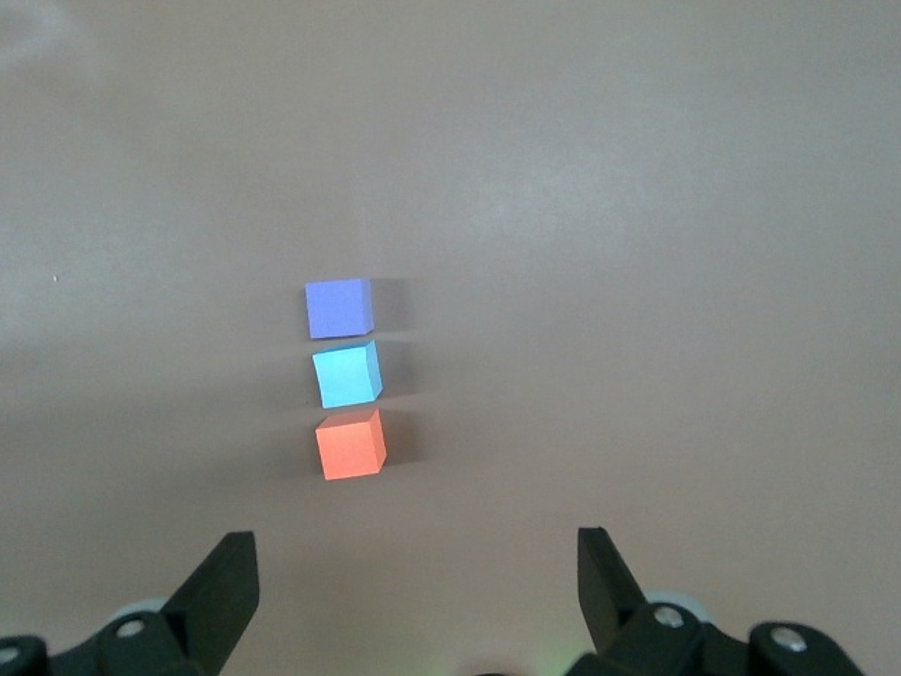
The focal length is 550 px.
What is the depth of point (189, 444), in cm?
67.6
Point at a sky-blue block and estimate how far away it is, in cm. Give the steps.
Location: (348, 376)
Edges: (343, 346), (354, 403)
Size in pixels = √((354 - 343)² + (403 - 346)²) = 58 px
Real size ≈ 6.3 cm
Depth = focal length · real size / size in pixels = 550 · 6.3 / 58 = 59.7 cm
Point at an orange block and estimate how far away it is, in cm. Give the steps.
Location: (352, 437)
Edges: (320, 449), (384, 439)
Size in pixels = √((384 - 320)² + (449 - 439)²) = 65 px
Real size ≈ 7.2 cm
Depth = focal length · real size / size in pixels = 550 · 7.2 / 65 = 60.9 cm
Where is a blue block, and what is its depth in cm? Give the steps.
Location: (339, 306)
Edges: (307, 311), (370, 306)
Size in pixels = √((370 - 307)² + (311 - 306)²) = 63 px
Real size ≈ 6.8 cm
Depth = focal length · real size / size in pixels = 550 · 6.8 / 63 = 59.4 cm
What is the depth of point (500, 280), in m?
0.64
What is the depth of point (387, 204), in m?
0.63
